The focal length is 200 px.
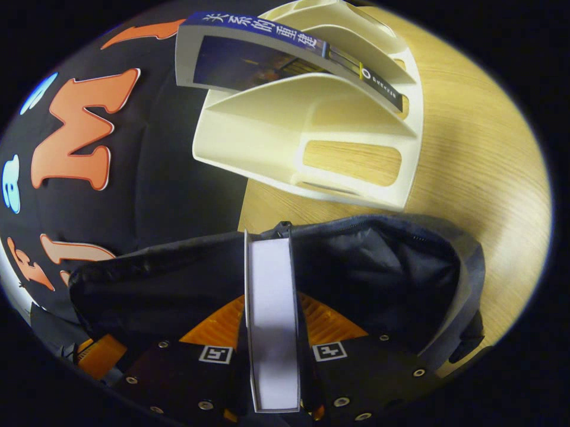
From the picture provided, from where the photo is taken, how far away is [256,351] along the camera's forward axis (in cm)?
8.0

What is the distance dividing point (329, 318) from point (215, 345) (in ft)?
0.220

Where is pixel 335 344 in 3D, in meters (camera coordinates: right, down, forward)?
(0.025, 0.066, 0.064)

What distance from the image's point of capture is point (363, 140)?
0.207m

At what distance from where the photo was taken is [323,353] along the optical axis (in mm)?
59

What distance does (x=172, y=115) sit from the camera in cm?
34.2

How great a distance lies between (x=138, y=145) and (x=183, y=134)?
0.389 feet

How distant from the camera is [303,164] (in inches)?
12.29

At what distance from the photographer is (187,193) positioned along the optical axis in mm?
466

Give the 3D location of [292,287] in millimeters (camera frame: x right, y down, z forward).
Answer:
(5, 49, 102)

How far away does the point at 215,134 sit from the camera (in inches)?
9.77

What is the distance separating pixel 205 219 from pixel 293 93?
0.496m

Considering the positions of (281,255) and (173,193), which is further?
(173,193)

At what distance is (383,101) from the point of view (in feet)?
0.474

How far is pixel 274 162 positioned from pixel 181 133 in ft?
0.898

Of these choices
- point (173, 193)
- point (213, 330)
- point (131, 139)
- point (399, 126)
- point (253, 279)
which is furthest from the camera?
point (173, 193)

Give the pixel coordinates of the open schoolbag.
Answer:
(377, 267)

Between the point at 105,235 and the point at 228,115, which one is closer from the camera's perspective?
the point at 228,115
